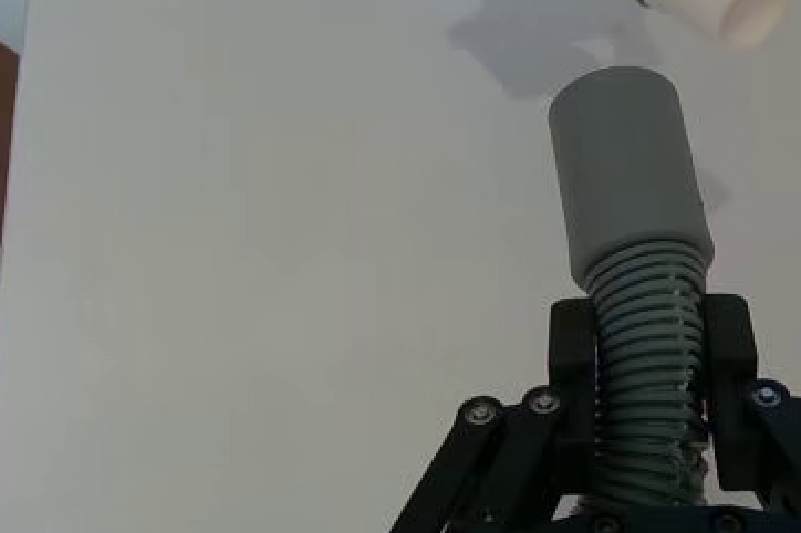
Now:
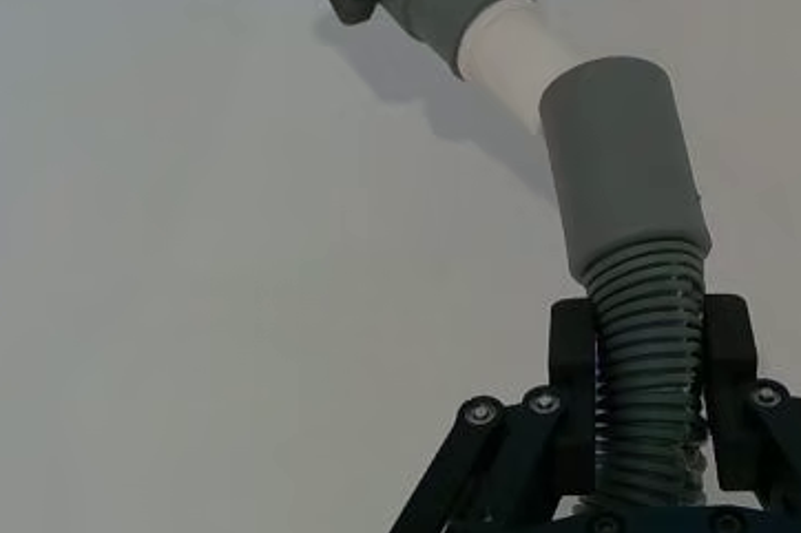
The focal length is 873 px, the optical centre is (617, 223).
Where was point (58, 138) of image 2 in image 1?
[237, 130]
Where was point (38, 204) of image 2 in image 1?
[226, 184]
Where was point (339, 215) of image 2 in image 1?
[483, 200]
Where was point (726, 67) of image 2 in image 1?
out of view
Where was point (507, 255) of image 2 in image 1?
hidden
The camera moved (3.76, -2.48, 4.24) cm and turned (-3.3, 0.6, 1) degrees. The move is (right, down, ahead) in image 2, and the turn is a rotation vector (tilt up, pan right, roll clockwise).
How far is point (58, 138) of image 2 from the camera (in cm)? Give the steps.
In image 1: (237, 130)
Lens distortion: small
Corrected for the turn = (237, 130) rotated by (3.3, -0.6, -1) degrees = (221, 85)
Parallax in x = 221 - 58 = 163 px
Pixels from centre = 221 - 617 = -396 px
Depth = (focal length * move right - pixels from centre * move ahead) / parallax = (873 * 3.76 - (-396) * 4.24) / 163 = (3282.48 - (-1679.04)) / 163 = 4961.52 / 163 = 30.4 cm
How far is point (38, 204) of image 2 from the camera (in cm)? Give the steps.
In image 1: (226, 184)
Lens distortion: small
Corrected for the turn = (226, 184) rotated by (3.3, -0.6, -1) degrees = (212, 140)
Parallax in x = 212 - 38 = 174 px
Pixels from centre = 212 - 617 = -405 px
Depth = (focal length * move right - pixels from centre * move ahead) / parallax = (873 * 3.76 - (-405) * 4.24) / 174 = (3282.48 - (-1717.2)) / 174 = 4999.68 / 174 = 28.7 cm
